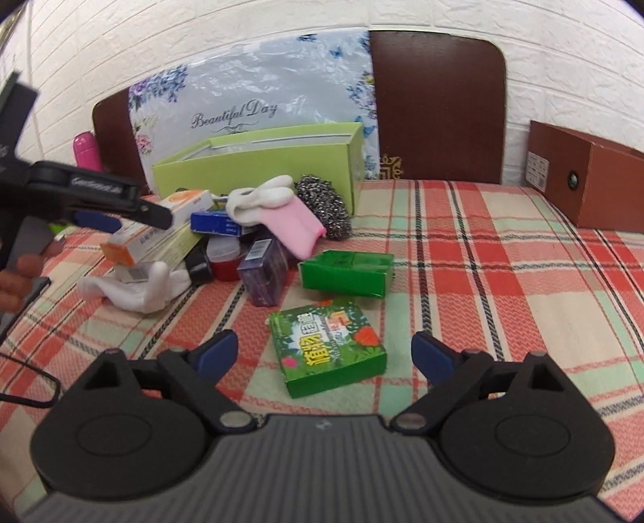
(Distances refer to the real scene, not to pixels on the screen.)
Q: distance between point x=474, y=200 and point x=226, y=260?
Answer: Estimated: 0.306 m.
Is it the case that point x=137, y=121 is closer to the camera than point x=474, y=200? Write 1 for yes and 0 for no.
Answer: 0
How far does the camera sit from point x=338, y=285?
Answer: I'd say 0.210 m.
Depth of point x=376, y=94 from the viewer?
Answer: The camera is 0.393 m from point x=376, y=94.
